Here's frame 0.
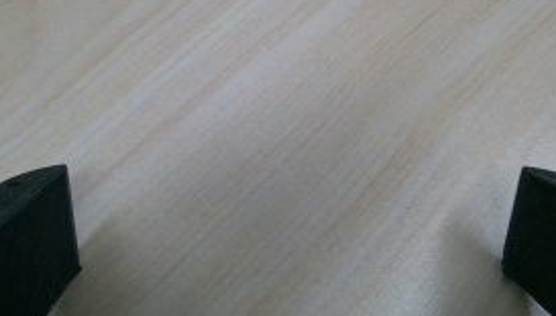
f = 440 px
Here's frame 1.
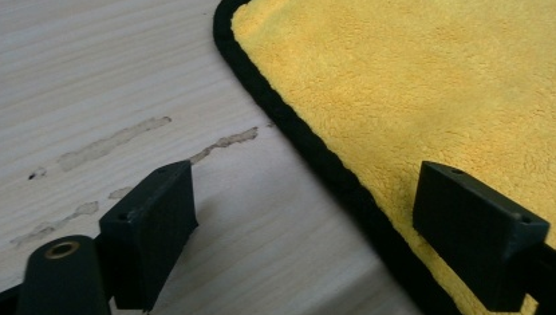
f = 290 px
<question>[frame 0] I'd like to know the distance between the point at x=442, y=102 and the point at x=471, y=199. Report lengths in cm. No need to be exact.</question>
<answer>3 cm.</answer>
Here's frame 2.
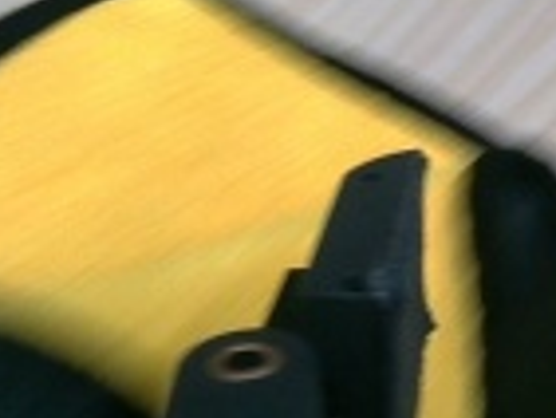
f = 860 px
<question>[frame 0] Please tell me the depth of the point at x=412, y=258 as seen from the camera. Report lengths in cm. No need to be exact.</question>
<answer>10 cm.</answer>
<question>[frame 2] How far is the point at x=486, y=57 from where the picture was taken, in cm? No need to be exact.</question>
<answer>23 cm.</answer>
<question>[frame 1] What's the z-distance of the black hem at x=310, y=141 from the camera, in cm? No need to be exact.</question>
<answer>12 cm.</answer>
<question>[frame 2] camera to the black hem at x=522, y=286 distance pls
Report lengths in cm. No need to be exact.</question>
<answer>18 cm.</answer>
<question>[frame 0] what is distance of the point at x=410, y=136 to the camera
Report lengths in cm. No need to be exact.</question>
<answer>11 cm.</answer>
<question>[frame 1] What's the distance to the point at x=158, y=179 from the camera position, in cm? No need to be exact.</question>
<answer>8 cm.</answer>
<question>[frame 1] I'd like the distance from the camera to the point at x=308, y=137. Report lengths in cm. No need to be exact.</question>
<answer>12 cm.</answer>
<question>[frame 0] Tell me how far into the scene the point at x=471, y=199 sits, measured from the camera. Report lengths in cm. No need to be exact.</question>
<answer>11 cm.</answer>
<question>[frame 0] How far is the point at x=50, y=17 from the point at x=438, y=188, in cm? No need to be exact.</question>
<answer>12 cm.</answer>
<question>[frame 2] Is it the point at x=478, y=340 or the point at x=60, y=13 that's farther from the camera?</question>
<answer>The point at x=60, y=13.</answer>
